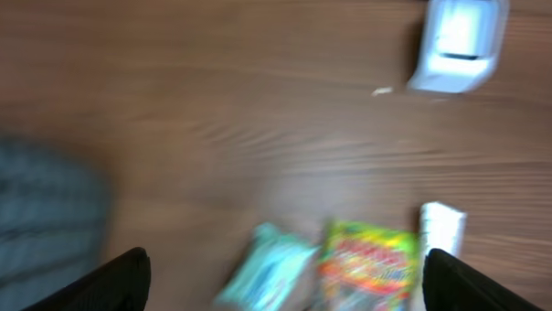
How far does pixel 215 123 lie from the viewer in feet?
1.46

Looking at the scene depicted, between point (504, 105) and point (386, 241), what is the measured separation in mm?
296

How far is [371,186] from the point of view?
0.43 m

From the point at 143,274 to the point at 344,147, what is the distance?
1.254ft

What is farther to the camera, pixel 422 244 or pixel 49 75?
pixel 49 75

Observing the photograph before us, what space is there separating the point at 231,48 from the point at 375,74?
0.23 m

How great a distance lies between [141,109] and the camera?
17.61 inches

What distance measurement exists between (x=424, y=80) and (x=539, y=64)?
0.22 meters

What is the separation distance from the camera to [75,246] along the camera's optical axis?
336 millimetres

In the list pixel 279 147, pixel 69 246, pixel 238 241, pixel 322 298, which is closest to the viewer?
pixel 69 246

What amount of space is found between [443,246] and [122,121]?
1.580ft

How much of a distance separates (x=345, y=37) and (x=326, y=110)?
0.13 m

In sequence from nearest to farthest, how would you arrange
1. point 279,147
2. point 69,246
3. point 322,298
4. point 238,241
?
point 69,246 → point 322,298 → point 238,241 → point 279,147

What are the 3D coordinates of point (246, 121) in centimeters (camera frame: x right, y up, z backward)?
(-4.4, 5.1, -44.8)

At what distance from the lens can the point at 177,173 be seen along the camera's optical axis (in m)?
0.43

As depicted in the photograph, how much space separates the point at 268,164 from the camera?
1.430 feet

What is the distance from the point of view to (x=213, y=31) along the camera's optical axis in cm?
47.5

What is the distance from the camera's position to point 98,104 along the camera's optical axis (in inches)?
17.60

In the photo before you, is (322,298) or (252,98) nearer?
(322,298)

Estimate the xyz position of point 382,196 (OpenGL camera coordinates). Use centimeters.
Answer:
(15.6, -6.0, -43.1)

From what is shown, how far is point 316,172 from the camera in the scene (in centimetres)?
43.5

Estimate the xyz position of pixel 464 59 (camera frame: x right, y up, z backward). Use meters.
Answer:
(0.262, 0.133, -0.404)
